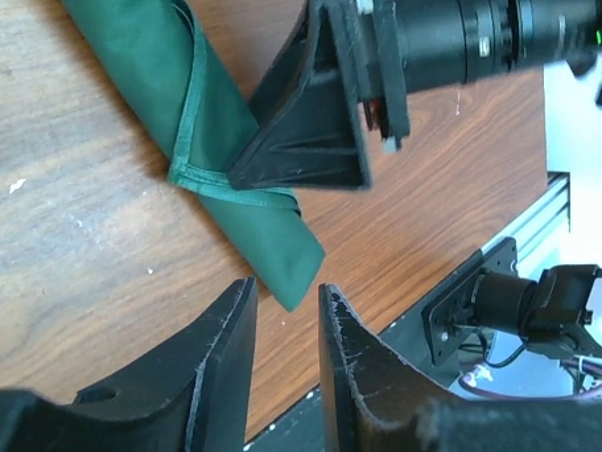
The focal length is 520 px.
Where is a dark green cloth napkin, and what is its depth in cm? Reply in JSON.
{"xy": [143, 32], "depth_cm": 25.8}
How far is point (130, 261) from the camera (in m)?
0.296
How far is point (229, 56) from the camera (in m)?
0.329
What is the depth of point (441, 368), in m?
0.559
